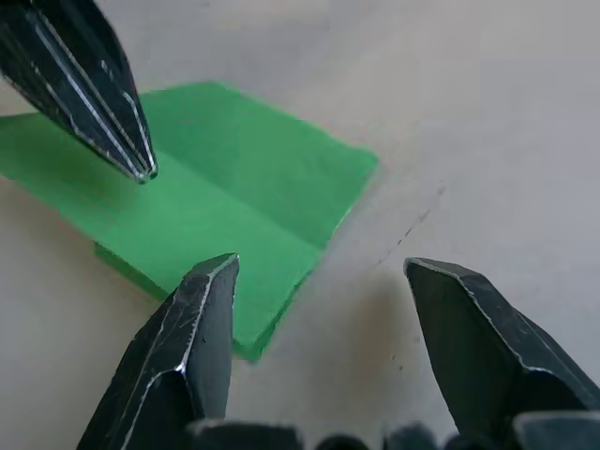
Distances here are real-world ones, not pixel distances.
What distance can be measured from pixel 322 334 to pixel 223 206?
55mm

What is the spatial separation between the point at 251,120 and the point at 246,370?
96mm

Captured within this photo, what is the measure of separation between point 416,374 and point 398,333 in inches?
0.46

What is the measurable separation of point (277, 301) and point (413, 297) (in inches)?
1.66

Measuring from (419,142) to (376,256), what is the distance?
0.051 m

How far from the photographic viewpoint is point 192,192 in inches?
5.10

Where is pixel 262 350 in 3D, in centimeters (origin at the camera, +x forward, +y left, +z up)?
(10.6, 1.1, -3.7)

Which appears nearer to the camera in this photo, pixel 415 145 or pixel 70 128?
pixel 70 128

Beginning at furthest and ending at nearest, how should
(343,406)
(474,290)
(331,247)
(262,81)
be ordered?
(262,81) > (331,247) > (343,406) > (474,290)

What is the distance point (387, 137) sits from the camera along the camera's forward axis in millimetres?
141

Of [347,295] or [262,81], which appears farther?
[262,81]

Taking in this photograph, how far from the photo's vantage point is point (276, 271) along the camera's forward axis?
11.3 cm

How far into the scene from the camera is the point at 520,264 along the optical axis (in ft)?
0.363

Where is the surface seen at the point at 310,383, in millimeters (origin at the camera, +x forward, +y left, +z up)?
(99, -3, -44)

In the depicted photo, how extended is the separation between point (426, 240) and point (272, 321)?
0.055 meters

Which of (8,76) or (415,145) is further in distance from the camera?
(415,145)

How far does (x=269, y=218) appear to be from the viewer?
0.127 m

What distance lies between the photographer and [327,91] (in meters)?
0.155

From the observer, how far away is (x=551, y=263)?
0.110 meters

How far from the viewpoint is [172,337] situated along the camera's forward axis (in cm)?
6.5

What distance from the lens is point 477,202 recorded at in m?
0.124

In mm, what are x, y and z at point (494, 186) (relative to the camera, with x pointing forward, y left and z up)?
(126, -67, 13)

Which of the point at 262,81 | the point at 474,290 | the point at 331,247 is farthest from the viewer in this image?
the point at 262,81
